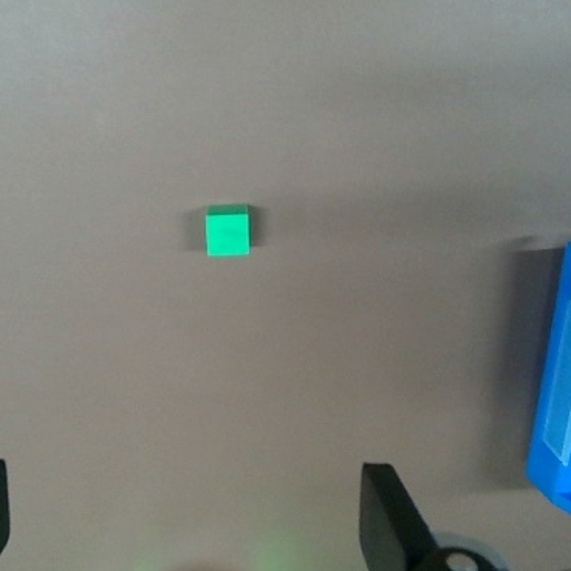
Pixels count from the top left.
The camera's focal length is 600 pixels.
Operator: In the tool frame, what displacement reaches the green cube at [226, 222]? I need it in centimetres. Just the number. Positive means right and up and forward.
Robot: 1.3, 7.6, 34.0
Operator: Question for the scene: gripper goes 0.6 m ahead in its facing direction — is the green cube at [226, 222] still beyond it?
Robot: No.
